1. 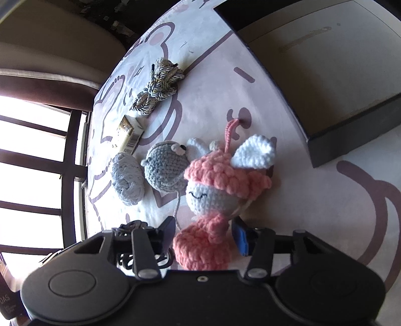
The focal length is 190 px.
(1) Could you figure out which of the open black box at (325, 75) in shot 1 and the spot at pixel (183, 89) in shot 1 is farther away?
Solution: the spot at pixel (183, 89) in shot 1
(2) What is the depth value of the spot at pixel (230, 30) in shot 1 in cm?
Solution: 21.0 centimetres
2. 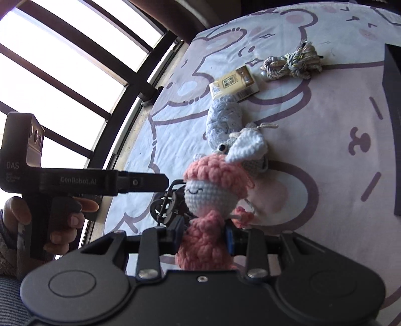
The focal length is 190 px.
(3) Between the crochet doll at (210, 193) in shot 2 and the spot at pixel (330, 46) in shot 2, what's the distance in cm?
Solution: 32.1 centimetres
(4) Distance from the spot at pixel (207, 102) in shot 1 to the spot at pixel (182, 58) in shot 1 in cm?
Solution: 12.2 centimetres
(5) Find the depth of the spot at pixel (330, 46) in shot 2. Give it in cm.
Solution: 20.5 centimetres
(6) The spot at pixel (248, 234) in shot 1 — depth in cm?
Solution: 9.9 centimetres
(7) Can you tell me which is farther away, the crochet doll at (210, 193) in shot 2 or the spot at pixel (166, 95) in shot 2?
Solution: the spot at pixel (166, 95) in shot 2
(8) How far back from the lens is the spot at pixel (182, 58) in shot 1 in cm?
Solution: 26.3 centimetres
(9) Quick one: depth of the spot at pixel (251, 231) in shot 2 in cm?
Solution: 9.0 centimetres
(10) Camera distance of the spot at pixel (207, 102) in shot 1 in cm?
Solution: 21.3 centimetres
